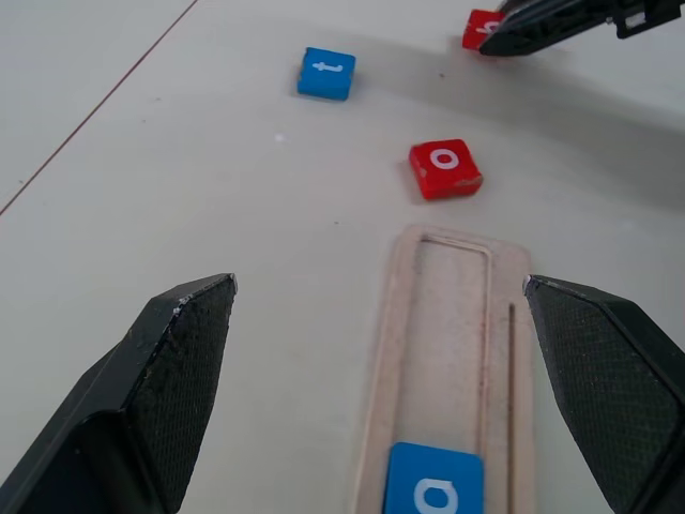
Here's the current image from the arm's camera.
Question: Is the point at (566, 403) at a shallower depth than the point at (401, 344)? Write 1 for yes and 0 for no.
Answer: 1

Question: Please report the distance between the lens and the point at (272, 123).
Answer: 226mm

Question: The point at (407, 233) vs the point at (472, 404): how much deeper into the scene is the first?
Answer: 37mm

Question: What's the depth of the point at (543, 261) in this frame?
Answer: 194mm

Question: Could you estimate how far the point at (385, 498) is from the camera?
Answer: 135mm

